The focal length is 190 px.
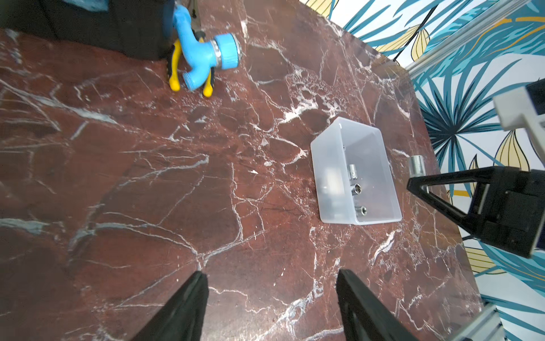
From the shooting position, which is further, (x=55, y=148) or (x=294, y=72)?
(x=294, y=72)

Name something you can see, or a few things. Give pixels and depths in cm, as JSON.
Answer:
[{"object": "box", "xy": [324, 165], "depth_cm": 29.8}, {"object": "blue hose nozzle", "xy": [206, 53], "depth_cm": 23.6}]

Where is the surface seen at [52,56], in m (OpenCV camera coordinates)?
(-0.219, -0.106, 0.190)

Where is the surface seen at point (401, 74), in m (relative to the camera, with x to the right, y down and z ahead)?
(0.441, -0.303, 0.648)

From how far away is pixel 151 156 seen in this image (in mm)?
210

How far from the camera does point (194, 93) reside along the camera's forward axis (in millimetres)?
254

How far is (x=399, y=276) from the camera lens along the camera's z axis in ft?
1.192

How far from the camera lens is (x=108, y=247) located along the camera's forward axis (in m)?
0.172

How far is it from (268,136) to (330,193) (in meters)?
0.123

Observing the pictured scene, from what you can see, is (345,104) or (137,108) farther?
(345,104)

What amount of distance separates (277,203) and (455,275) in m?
0.525

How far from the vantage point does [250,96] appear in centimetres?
30.1

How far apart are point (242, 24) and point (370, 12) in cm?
41.9

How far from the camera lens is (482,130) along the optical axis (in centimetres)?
56.4

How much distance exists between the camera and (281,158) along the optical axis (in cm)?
29.8

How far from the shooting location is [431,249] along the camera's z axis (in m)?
0.446

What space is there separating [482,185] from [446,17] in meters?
0.667

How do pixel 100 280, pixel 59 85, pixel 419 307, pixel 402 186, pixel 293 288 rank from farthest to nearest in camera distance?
pixel 402 186
pixel 419 307
pixel 293 288
pixel 59 85
pixel 100 280
